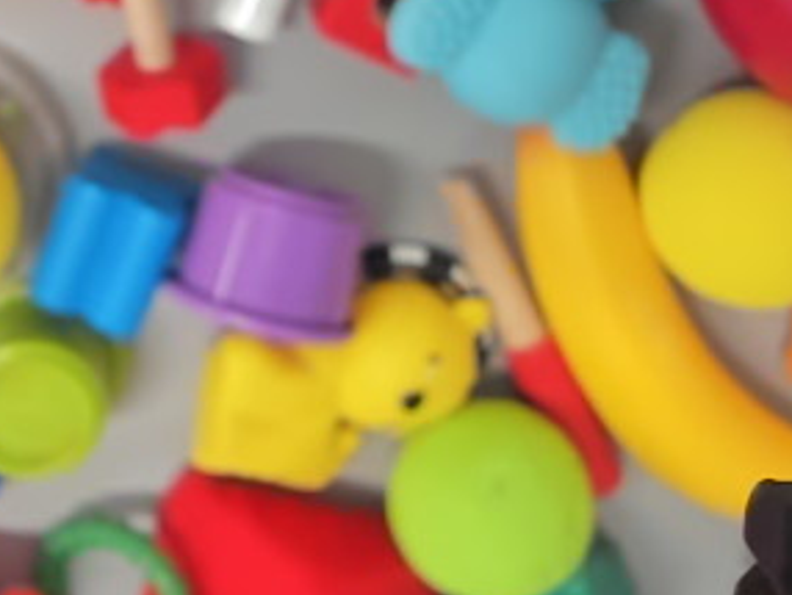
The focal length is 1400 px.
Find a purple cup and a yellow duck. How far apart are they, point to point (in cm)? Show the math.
Purple cup: at (272, 253), depth ≈ 38.6 cm
Yellow duck: at (344, 380), depth ≈ 40.9 cm
Difference across the image ≈ 4.5 cm
Depth difference = 40.9 − 38.6 = 2.3 cm
Total distance = √(difference across the image² + depth difference²) = √(4.5² + 2.3²) = 5.1 cm
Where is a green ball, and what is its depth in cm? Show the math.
Position in the image: (494, 499)
Edge pixels: (400, 552), (580, 461)
Size in pixels = √((580 − 400)² + (552 − 461)²) = 202 px
True size ≈ 6.0 cm
Distance from the camera = focal length × true size ÷ size in pixels = 1400 × 6.0 ÷ 202 = 41.6 cm
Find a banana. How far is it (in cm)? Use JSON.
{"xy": [652, 344], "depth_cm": 40.0}
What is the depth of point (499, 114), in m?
0.381
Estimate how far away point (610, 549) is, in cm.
45.3
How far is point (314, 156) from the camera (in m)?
0.425
